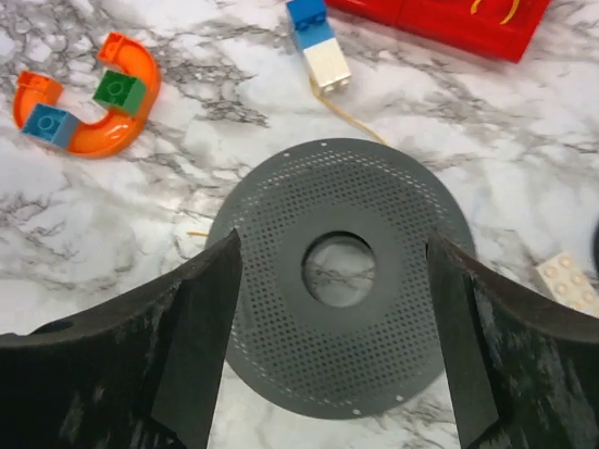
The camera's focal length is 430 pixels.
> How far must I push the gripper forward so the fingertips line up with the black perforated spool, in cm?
approximately 12.4 cm
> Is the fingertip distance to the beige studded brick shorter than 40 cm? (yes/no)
yes
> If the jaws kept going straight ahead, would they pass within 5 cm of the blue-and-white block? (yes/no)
no
